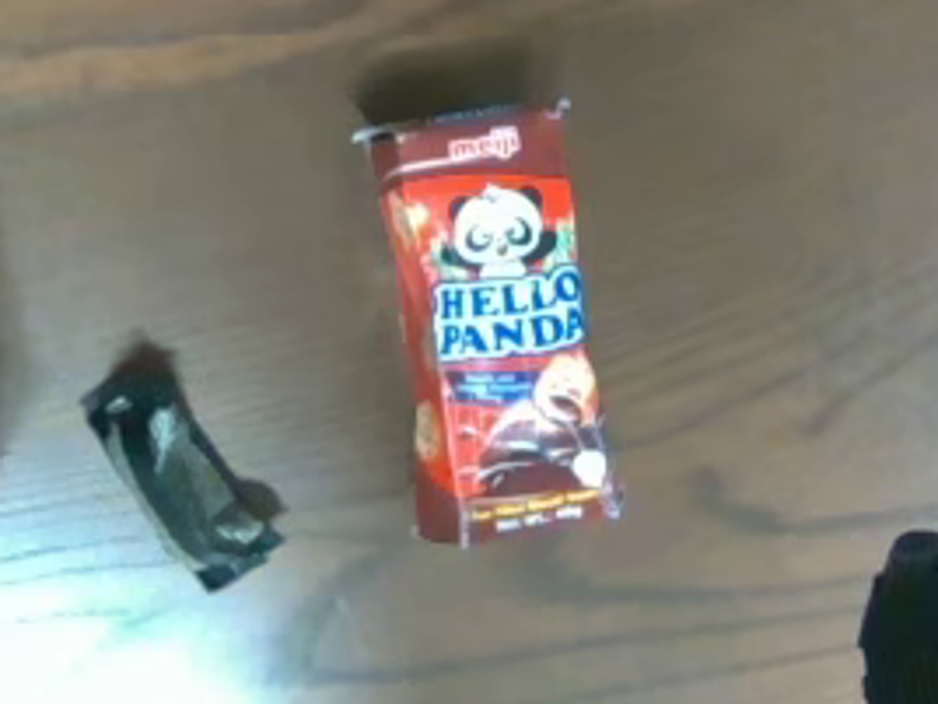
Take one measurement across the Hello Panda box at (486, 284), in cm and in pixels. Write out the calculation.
True size ≈ 14.1 cm
Edge pixels: (462, 113), (522, 529)
Size in the image = √((522 - 462)² + (529 - 113)²) = 420 px
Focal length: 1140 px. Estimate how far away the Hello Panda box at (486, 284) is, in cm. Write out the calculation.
Depth = focal length × true size / size in the image = 1140 × 14.1 / 420 = 38.3 cm
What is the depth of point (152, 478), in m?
0.39
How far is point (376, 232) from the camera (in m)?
0.42
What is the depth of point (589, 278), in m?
0.43
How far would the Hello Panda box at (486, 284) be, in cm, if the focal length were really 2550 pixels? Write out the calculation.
Depth = focal length × true size / size in the image = 2550 × 14.1 / 420 = 85.6 cm
